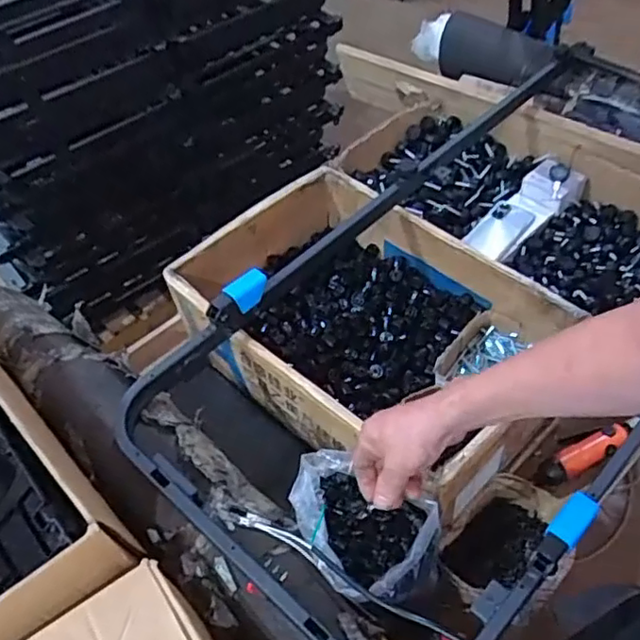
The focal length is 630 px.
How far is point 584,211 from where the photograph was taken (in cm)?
107.3

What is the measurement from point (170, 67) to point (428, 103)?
720 millimetres

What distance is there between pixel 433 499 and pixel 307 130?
167.8cm

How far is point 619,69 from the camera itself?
1.083 metres

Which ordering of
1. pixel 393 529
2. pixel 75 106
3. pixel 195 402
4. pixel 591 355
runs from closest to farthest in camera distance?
pixel 591 355, pixel 393 529, pixel 195 402, pixel 75 106

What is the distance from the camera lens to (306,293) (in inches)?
41.03

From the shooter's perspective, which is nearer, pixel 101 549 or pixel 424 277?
pixel 101 549

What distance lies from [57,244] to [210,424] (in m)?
1.055

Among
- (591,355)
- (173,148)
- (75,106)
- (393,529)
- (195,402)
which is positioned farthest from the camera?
(173,148)

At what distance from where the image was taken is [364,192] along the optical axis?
101.2 centimetres

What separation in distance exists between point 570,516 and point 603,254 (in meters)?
0.591

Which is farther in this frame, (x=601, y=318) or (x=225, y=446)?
(x=225, y=446)

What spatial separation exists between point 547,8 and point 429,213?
0.550 m

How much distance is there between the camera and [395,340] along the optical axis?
972 mm

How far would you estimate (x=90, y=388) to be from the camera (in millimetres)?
799

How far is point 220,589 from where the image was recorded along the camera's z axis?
2.020ft

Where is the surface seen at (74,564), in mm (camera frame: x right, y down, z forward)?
(-227, 231, 586)

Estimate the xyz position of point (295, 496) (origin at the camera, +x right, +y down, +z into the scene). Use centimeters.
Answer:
(-2.5, 20.0, 68.6)

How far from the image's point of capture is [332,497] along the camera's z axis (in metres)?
0.729

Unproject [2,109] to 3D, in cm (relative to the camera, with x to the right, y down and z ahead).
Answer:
(-66.3, -43.3, 143.2)

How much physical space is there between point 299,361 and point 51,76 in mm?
966

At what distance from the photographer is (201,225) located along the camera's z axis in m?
2.017

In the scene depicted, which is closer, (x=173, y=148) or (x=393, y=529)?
(x=393, y=529)
